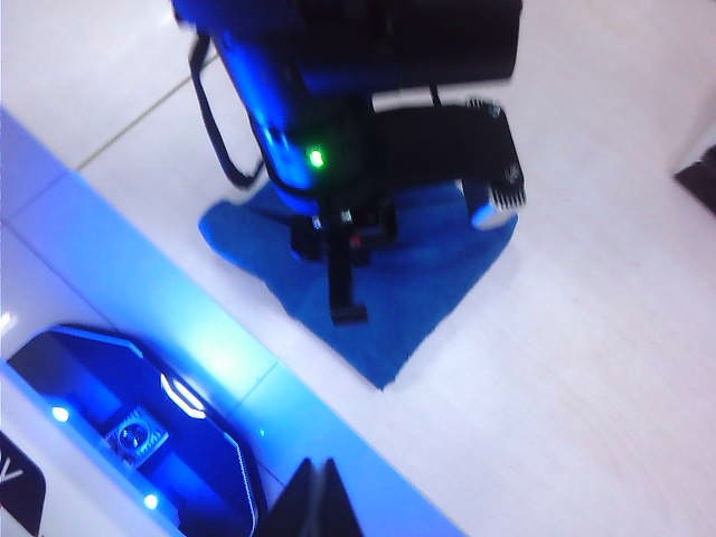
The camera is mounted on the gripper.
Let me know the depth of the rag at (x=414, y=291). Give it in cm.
approximately 34.9 cm

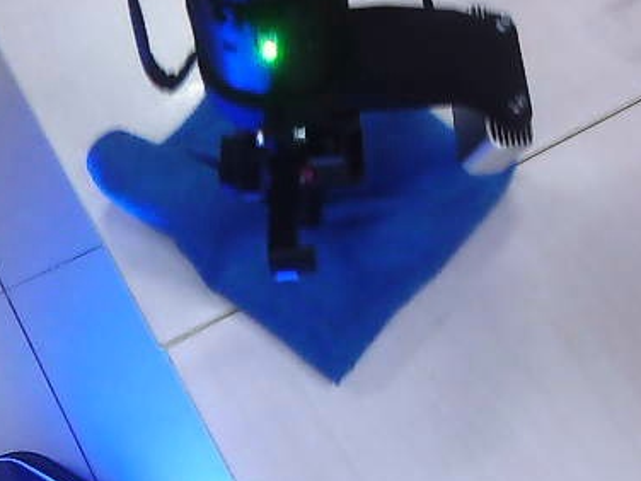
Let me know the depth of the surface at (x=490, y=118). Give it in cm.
approximately 29.7 cm

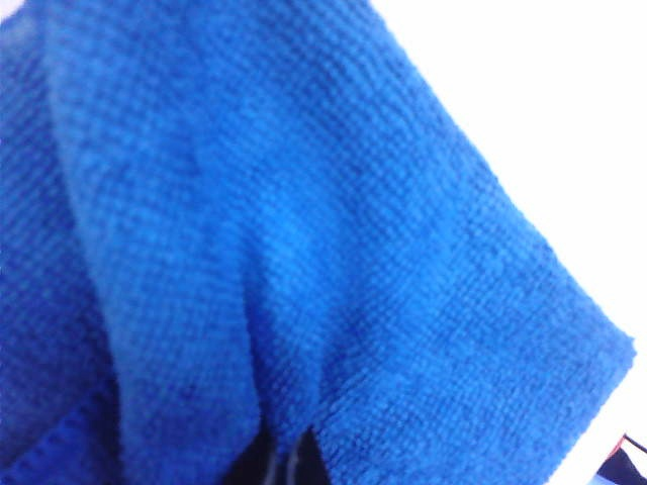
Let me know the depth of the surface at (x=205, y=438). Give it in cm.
approximately 8.5 cm

